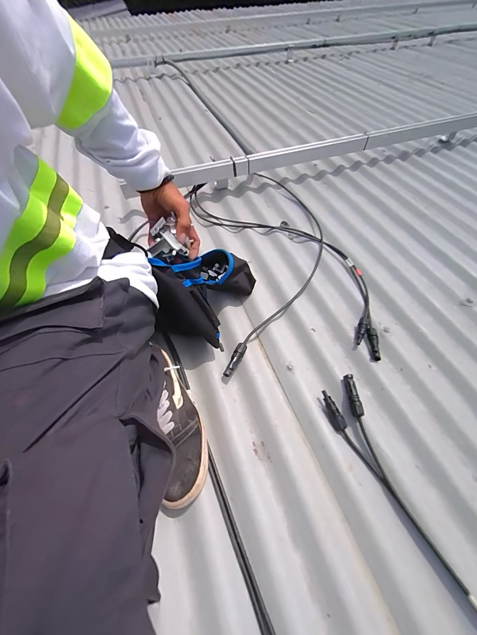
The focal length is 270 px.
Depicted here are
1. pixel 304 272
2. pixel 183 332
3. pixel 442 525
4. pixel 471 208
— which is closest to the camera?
pixel 442 525

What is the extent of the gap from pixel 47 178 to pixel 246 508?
0.499 meters

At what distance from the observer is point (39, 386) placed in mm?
176

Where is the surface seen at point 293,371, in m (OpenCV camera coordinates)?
(0.107, 0.104, 0.527)

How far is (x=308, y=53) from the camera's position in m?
1.811

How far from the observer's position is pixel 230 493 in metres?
0.432

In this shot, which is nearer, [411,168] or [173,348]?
[173,348]

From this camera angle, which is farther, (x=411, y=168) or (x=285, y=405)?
(x=411, y=168)

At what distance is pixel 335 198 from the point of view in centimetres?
85.6

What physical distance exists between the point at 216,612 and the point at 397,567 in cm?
24.3

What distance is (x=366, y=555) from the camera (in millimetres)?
383

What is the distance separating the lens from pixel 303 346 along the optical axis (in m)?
0.562

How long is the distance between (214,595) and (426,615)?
264 mm

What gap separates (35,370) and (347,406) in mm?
459

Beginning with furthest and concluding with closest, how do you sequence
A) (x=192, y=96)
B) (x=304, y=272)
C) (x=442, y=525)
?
(x=192, y=96)
(x=304, y=272)
(x=442, y=525)

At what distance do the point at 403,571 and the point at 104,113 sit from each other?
70.0 centimetres

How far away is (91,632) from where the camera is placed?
0.391 feet

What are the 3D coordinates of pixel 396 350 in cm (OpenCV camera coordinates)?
(32.8, 6.7, 55.3)

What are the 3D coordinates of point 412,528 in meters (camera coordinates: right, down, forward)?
(0.249, 0.300, 0.393)

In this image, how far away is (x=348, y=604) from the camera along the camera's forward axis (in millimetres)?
356

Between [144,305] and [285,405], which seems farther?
[285,405]

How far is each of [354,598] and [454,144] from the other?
1482mm

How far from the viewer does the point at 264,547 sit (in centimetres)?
39.0
